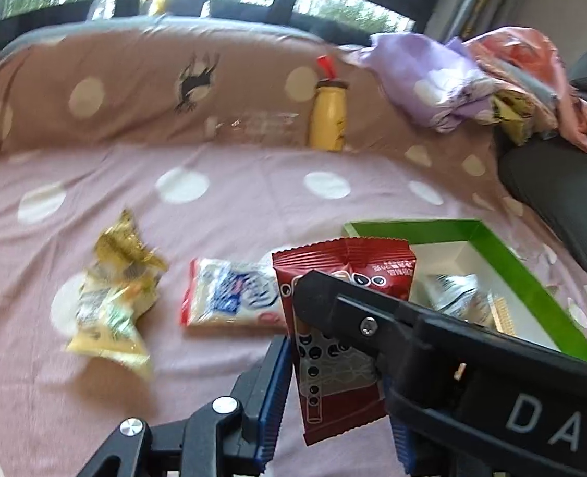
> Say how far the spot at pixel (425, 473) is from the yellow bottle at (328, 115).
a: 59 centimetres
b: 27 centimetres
a
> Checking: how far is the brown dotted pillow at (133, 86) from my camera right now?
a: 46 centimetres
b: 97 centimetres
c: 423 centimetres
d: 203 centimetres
a
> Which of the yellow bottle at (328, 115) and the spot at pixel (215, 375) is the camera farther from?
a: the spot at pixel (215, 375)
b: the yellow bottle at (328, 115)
b
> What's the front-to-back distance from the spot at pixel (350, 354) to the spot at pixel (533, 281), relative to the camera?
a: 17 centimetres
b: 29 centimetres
a
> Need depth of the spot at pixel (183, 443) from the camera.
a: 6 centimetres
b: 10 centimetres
a
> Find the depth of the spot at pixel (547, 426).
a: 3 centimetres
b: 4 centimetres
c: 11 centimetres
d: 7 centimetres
a
